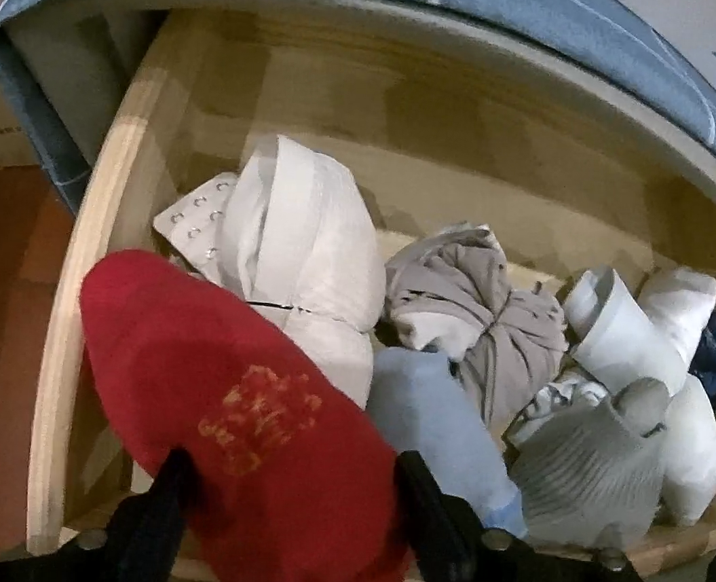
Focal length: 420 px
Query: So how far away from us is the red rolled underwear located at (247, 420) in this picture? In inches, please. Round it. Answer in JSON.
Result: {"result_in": 4}
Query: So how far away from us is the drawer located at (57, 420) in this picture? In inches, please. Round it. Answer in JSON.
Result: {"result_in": 4}
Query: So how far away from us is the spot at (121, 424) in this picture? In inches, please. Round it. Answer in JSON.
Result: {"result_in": 4}
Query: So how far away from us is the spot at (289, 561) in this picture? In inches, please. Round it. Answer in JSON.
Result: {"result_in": 3}
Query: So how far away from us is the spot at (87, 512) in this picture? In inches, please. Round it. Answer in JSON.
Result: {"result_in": 5}
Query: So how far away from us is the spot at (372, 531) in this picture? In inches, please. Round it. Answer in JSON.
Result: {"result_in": 3}
